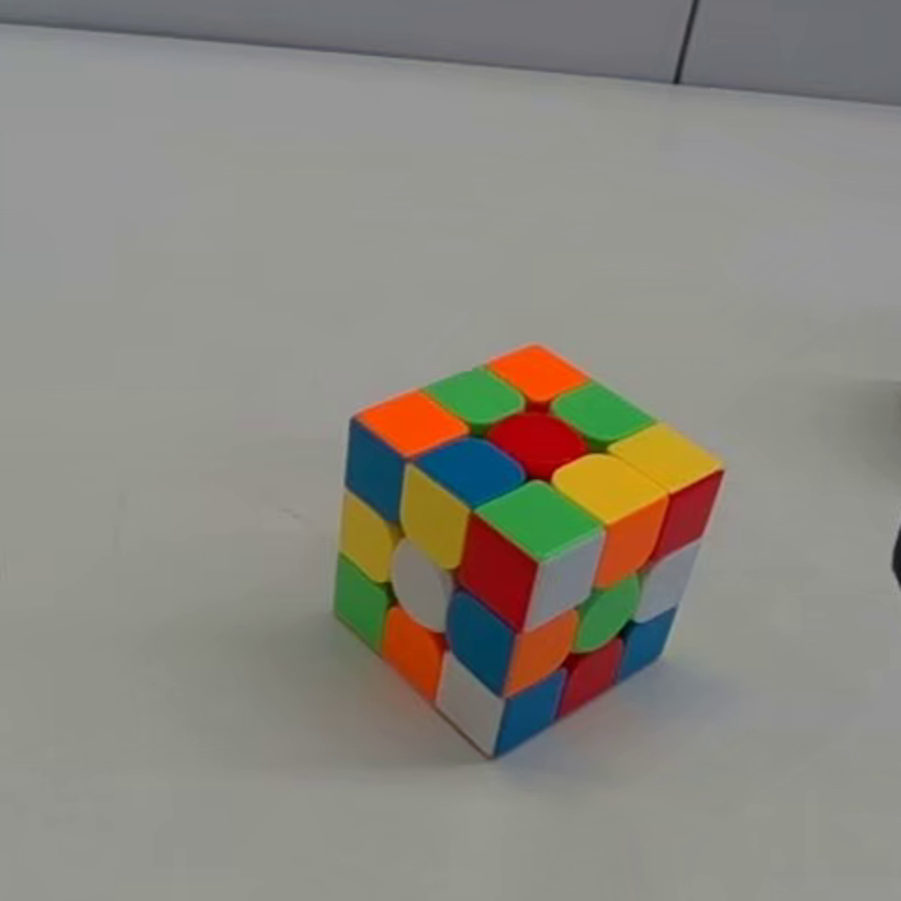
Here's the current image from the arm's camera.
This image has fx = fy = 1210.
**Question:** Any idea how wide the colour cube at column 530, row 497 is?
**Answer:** around 9 centimeters

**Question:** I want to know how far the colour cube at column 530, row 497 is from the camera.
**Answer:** around 24 centimeters

